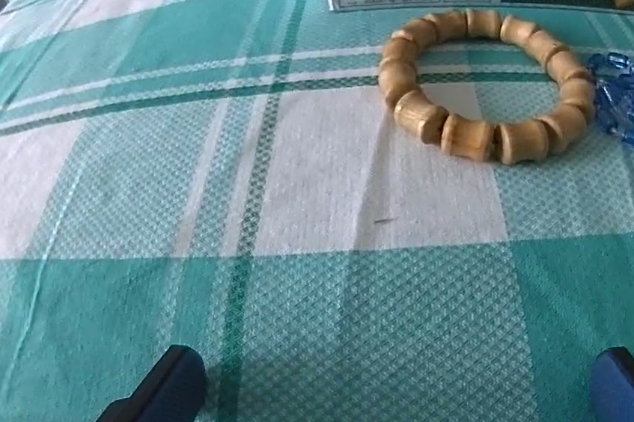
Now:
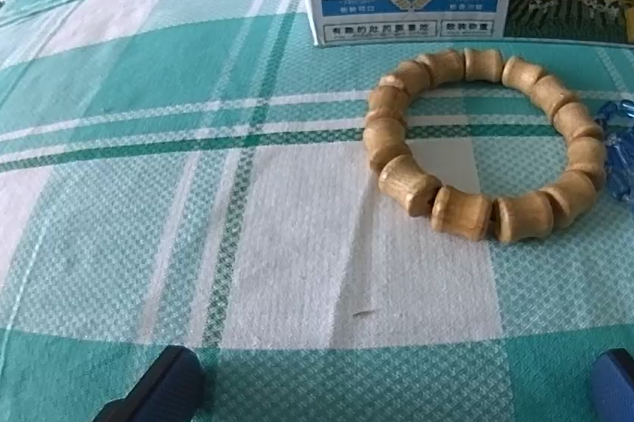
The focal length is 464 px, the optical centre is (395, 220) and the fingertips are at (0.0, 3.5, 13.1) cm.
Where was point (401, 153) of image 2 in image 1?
[413, 89]
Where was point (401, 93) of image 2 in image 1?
[411, 44]
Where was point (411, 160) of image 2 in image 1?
[421, 95]
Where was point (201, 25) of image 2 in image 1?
out of view
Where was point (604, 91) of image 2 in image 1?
[593, 47]
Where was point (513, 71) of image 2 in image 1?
[510, 27]
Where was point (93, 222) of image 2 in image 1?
[129, 160]
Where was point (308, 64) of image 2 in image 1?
[324, 26]
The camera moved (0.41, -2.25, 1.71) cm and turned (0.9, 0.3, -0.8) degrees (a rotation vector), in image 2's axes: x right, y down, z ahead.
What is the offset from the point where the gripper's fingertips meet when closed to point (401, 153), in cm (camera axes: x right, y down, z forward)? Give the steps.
Match in image 1: (413, 89)
Lens distortion: small
Corrected for the turn = (413, 89) rotated by (-0.9, -0.3, 0.8) degrees = (412, 97)
Parallax in y = 97 − 153 = -56 px
Pixels from centre = 97 − 220 = -123 px
Depth = (focal length × move down − pixels from centre × move ahead) ÷ parallax = (464 × (-2.25) − (-123) × 1.71) ÷ (-56) = (-1044 − (-210.33)) ÷ (-56) = -833.67 ÷ (-56) = 14.9 cm
Right of the camera = (x − centre x) × depth ÷ focal length = (401 − 395) × 14.9 ÷ 464 = 0.2 cm
Down from the camera = (y − centre y) × depth ÷ focal length = (153 − 220) × 14.9 ÷ 464 = -2.2 cm
Offset = (right, down, depth) − fingertips = (0.2, -2.2, 14.9) − (0.0, 3.5, 13.1) = (0.2, -5.7, 1.8) cm
Between the fingers? no
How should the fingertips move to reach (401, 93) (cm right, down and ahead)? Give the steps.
Match in image 1: (411, 44)
Lens distortion: too large to triangulate
Estimated depth ≈ 15.7 cm
Right of the camera = (x − centre x) × depth ÷ focal length = (401 − 395) × 15.7 ÷ 464 = 0.2 cm
Down from the camera = (y − centre y) × depth ÷ focal length = (93 − 220) × 15.7 ÷ 464 = -4.3 cm
Offset = (right, down, depth) − fingertips = (0.2, -4.3, 15.7) − (0.0, 3.5, 13.1) = (0.2, -7.8, 2.6) cm
Between the fingers? no
